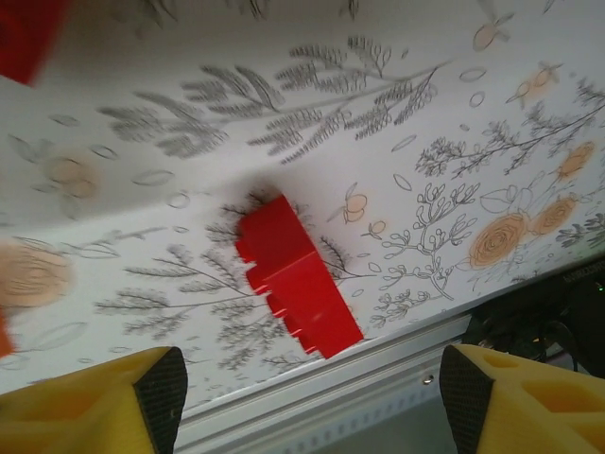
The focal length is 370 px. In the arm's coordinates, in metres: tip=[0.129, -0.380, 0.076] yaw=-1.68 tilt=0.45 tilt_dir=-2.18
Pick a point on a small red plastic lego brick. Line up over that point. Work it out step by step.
Small red plastic lego brick: pixel (305, 298)
Where the gripper would land: (274, 284)
Gap right in the picture ≈ 0.010 m
Gap up in the picture ≈ -0.009 m
Picture right, in the arm's axes = (cos(yaw), sin(yaw)) = (cos(-1.68), sin(-1.68)) = (-0.109, -0.994)
Picture up, in the arm's axes = (-sin(yaw), cos(yaw)) = (0.994, -0.109)
Move = gap right × picture right + gap up × picture up = 0.010 × (-0.109, -0.994) + (-0.009) × (0.994, -0.109) = (-0.010, -0.009) m
Target = tip + move = (0.129, -0.380) + (-0.010, -0.009) = (0.119, -0.389) m
Length of the move = √((-0.010)² + (-0.009)²) = 0.013 m
Lined up before the move (within 0.02 m)? 0.013 < 0.02, so yes
